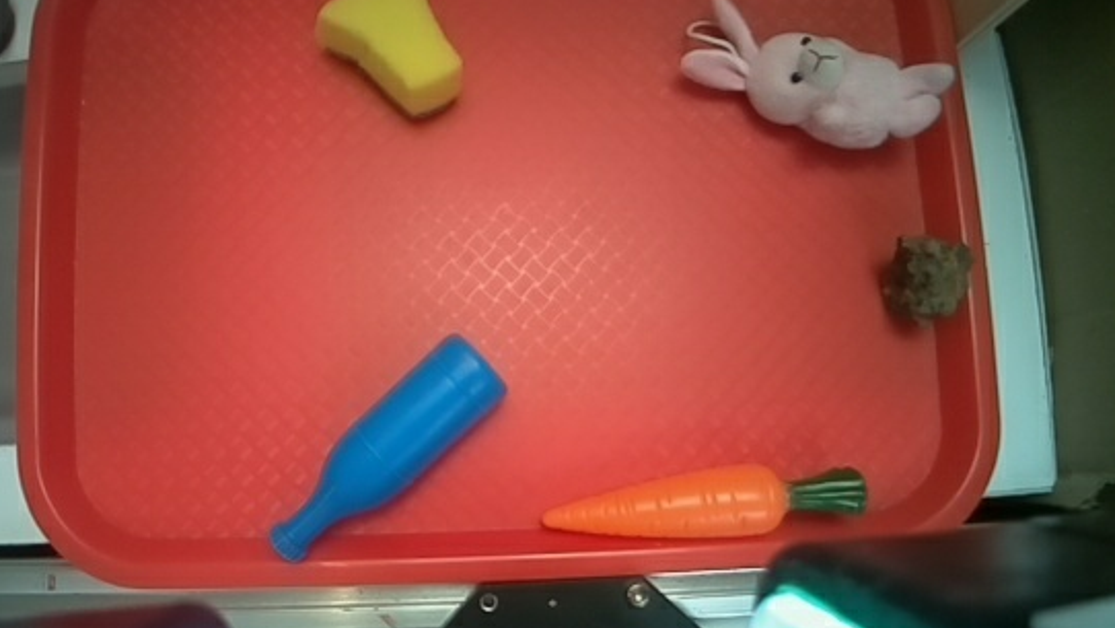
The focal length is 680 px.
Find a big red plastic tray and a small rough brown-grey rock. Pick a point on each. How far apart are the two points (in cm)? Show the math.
Big red plastic tray: at (198, 314), depth ≈ 29.0 cm
Small rough brown-grey rock: at (930, 276), depth ≈ 26.8 cm
Difference across the image ≈ 30.6 cm
Depth difference = 29.0 - 26.8 = 2.2 cm
Distance = √(difference across the image² + depth difference²) = √(30.6² + 2.2²) = 30.7 cm
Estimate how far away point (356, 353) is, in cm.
28.9
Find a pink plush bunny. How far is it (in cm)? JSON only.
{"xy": [823, 85], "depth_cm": 27.6}
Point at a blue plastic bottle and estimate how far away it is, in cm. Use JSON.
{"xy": [391, 441], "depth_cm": 26.0}
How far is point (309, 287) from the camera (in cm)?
29.1
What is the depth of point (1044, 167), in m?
0.292
